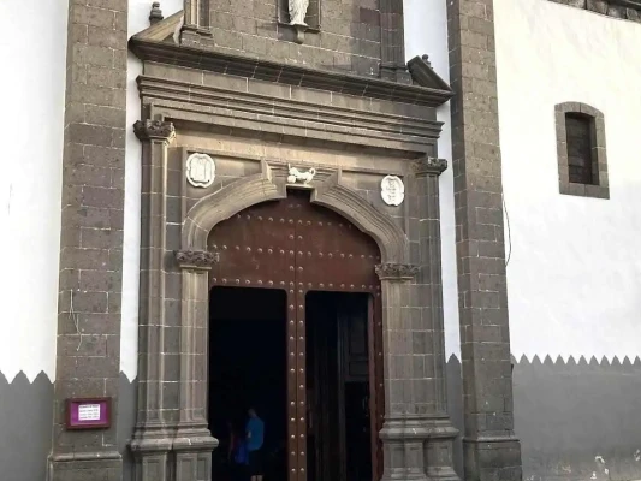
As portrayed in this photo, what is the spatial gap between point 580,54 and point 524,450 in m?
5.13

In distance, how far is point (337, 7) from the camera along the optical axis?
33.6ft

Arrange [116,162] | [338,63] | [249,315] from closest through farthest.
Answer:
[116,162], [338,63], [249,315]

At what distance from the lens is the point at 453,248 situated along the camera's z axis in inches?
404

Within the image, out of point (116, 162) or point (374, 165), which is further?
point (374, 165)

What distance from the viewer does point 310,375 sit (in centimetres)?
1204

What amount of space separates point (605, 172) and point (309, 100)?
430 cm

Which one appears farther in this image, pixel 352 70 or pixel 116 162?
pixel 352 70

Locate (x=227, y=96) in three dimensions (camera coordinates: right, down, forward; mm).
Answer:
(-944, -1466, 9188)

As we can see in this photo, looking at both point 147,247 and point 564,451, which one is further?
point 564,451

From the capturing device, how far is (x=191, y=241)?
8.82 m

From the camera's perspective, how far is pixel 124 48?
8.71 meters

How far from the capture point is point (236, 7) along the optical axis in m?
9.57

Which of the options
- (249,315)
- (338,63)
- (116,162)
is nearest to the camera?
(116,162)

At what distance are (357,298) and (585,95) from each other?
3.98 m

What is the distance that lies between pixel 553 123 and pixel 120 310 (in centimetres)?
603

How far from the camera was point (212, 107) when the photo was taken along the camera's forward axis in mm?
9104

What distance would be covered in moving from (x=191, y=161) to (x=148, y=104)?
0.70 metres

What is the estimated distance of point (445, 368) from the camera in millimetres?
9941

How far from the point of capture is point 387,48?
1044 cm

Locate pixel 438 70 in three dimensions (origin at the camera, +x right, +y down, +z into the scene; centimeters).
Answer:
(139, -201, 1061)

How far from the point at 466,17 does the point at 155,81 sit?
3.92 metres

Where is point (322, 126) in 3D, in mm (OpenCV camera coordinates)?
(26, -1227, 9712)
